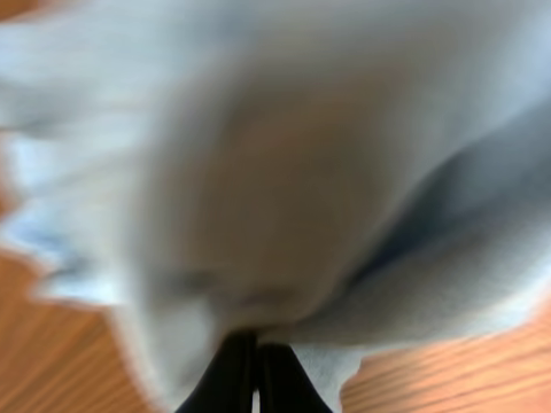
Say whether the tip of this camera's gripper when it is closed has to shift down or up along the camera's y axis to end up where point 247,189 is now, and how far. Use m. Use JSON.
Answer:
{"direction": "up", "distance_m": 0.041}

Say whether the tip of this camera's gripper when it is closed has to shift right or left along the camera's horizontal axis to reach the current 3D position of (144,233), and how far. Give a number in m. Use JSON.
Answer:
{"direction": "left", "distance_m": 0.052}

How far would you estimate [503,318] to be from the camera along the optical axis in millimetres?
147

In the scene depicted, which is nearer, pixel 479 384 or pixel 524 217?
pixel 524 217

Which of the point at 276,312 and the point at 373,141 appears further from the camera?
the point at 276,312

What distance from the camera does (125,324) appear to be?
0.573 ft

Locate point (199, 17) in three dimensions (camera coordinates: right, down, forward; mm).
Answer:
(-27, -66, 128)

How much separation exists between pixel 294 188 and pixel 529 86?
0.277ft

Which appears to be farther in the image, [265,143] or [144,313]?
[144,313]

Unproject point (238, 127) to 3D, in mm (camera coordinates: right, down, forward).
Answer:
(-14, -30, 140)

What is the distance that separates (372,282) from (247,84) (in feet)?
0.295

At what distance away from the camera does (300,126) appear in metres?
0.137

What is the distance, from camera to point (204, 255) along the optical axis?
158mm

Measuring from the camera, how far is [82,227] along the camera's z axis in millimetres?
163

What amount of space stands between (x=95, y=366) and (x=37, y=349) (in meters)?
0.034

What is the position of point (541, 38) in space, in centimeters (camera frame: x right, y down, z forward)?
(8.3, -5.2, 11.9)

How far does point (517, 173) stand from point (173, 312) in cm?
14.8

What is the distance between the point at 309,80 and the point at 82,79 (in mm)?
88

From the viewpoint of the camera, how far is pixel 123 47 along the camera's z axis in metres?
0.136

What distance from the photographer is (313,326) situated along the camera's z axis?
15.7 cm

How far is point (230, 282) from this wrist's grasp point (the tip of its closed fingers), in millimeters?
67

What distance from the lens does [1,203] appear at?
0.540 feet

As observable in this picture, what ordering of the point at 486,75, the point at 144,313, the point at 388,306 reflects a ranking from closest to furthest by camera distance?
1. the point at 486,75
2. the point at 388,306
3. the point at 144,313

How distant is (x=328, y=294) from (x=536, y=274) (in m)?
0.076

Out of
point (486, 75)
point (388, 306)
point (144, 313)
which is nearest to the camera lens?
point (486, 75)

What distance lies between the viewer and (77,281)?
6.75 inches

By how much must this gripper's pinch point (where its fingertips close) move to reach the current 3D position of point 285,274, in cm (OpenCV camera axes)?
(0.9, -0.6, 5.9)
